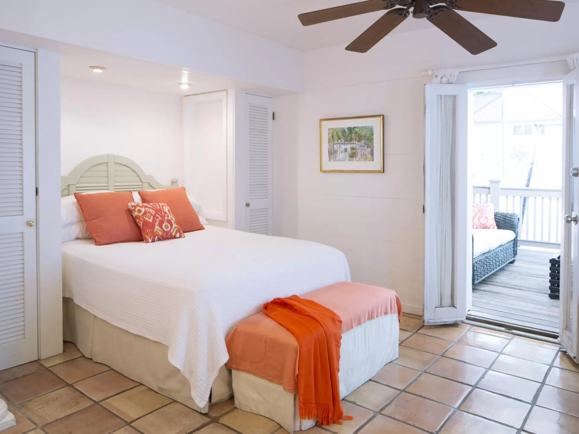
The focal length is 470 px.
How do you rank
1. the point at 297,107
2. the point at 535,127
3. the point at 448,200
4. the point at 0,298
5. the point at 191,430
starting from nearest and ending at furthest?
the point at 191,430
the point at 0,298
the point at 448,200
the point at 297,107
the point at 535,127

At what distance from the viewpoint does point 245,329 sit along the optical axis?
2.51m

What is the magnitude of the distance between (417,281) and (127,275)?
2.52 meters

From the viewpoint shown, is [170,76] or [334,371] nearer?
[334,371]

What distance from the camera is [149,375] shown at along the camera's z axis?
2802 millimetres

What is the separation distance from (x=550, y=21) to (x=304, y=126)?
2.89 m

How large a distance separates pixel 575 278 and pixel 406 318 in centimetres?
142

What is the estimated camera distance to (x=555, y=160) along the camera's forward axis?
7.27m

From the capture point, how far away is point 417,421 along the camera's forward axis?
2.44m

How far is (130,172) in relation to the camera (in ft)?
15.0

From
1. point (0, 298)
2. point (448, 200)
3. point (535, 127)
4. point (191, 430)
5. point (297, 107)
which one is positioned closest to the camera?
point (191, 430)

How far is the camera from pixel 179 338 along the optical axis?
96.6 inches

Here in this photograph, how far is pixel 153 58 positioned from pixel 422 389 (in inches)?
114

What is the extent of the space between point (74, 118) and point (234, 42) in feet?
5.12

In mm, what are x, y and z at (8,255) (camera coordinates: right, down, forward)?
(-1815, 251, 3056)

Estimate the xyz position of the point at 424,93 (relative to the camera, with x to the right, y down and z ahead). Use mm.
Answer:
(1143, -1045, 3962)

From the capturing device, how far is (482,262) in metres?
5.03

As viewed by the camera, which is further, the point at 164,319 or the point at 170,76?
the point at 170,76

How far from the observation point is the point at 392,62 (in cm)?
421

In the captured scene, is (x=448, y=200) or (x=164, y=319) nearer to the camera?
(x=164, y=319)

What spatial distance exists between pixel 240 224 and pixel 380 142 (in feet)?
5.24

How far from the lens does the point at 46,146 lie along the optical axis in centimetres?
317

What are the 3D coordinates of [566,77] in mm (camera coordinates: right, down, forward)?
(1947, -982, 3269)
